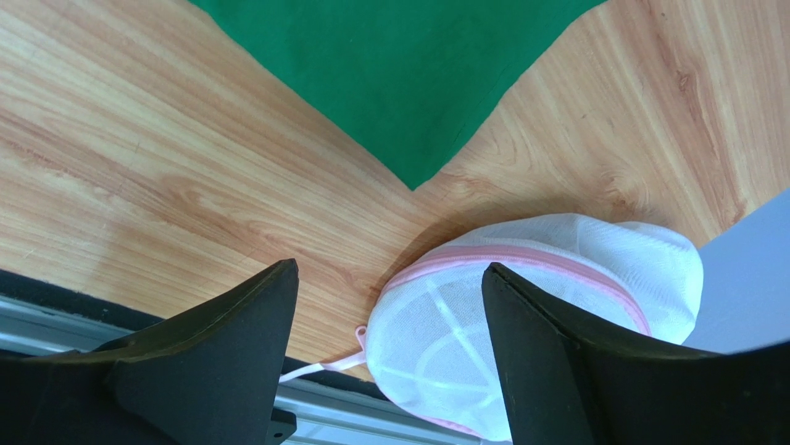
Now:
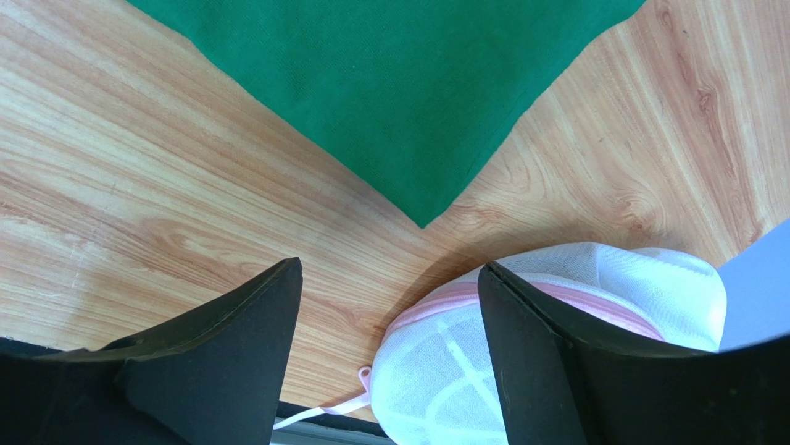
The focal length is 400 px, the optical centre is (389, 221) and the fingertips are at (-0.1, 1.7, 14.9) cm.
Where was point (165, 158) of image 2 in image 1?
[183, 121]
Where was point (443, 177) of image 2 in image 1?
[431, 145]
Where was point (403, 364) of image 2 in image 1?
[395, 321]
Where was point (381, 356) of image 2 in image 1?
[376, 314]
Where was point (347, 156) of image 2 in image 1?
[345, 123]
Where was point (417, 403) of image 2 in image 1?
[408, 358]
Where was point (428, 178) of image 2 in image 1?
[418, 146]
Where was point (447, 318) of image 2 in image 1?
[436, 278]
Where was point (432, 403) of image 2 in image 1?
[421, 358]
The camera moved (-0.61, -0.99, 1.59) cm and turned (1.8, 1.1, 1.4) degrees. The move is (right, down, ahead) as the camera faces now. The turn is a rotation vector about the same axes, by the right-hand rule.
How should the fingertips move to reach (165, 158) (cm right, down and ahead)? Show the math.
In image 1: (183, 121)
Lens distortion: small
Without the rotation = (183, 121) rotated by (-1.8, -1.1, -1.4) degrees = (172, 138)
Parallax in y = 138 - 158 = -20 px
Pixels from centre = 138 - 221 = -83 px
Depth = (focal length * move down - pixels from centre * move ahead) / parallax = (400 * (-0.99) - (-83) * 1.59) / (-20) = (-396 - (-131.97)) / (-20) = -264.03 / (-20) = 13.2 cm
Right of the camera = (x - centre x) * depth / focal length = (165 - 389) * 13.2 / 400 = -7.4 cm
Down from the camera = (y - centre y) * depth / focal length = (158 - 221) * 13.2 / 400 = -2.1 cm
From the fingertips = (right, down, depth) - fingertips = (-7.4, -2.1, 13.2) - (-0.1, 1.7, 14.9) = (-7.3, -3.8, -1.7) cm
Between the fingers? no
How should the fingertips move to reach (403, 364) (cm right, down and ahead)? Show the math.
In image 1: (395, 321)
Lens distortion: small
Without the rotation = (395, 321) rotated by (-1.8, -1.1, -1.4) degrees = (390, 334)
Parallax in y = 334 - 364 = -30 px
Pixels from centre = 334 - 221 = 113 px
Depth = (focal length * move down - pixels from centre * move ahead) / parallax = (400 * (-0.99) - 113 * 1.59) / (-30) = (-396 - 179.67) / (-30) = -575.67 / (-30) = 19.2 cm
Right of the camera = (x - centre x) * depth / focal length = (403 - 389) * 19.2 / 400 = 0.7 cm
Down from the camera = (y - centre y) * depth / focal length = (364 - 221) * 19.2 / 400 = 6.9 cm
From the fingertips = (right, down, depth) - fingertips = (0.7, 6.9, 19.2) - (-0.1, 1.7, 14.9) = (0.8, 5.2, 4.3) cm
Between the fingers? no
